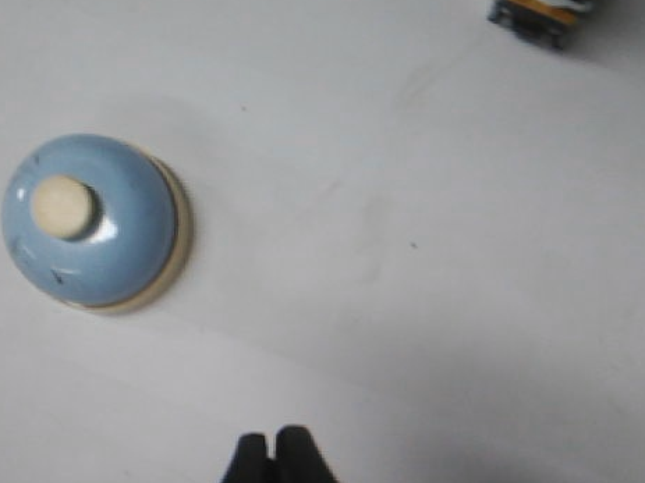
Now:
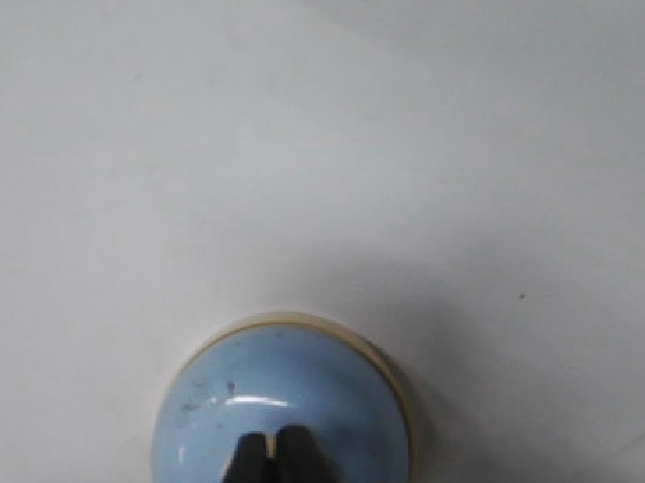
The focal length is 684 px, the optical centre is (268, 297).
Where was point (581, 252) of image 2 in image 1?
[287, 86]
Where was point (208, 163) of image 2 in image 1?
[39, 64]
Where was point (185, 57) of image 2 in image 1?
out of view
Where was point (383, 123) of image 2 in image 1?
[150, 22]
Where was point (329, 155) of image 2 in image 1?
[118, 47]
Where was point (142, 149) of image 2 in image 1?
out of view
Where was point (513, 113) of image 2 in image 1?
[232, 5]
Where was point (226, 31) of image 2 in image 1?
out of view
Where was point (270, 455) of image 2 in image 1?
on the gripper
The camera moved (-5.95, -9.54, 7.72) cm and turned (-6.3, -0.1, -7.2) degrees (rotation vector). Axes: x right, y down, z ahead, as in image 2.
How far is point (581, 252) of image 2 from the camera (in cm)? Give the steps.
Match in image 1: (287, 86)
Lens distortion: small
Without the rotation = (287, 86) rotated by (6.3, 0.1, 7.2) degrees = (321, 5)
Shift in x = 321 - 581 = -260 px
Pixels from centre = 321 - 268 = 53 px
Depth = (focal length * move right - pixels from centre * move ahead) / shift = (684 * (-5.95) - 53 * 7.72) / (-260) = (-4069.8 - 409.16) / (-260) = -4478.96 / (-260) = 17.2 cm
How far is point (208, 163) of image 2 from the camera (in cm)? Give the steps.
Match in image 1: (39, 64)
Lens distortion: small
Without the rotation = (39, 64) rotated by (6.3, 0.1, 7.2) degrees = (67, -52)
Shift in y = -52 - 163 = -215 px
Pixels from centre = -52 - 297 = -349 px
Depth = (focal length * move down - pixels from centre * move ahead) / shift = (684 * (-9.54) - (-349) * 7.72) / (-215) = (-6525.36 - (-2694.28)) / (-215) = -3831.08 / (-215) = 17.8 cm
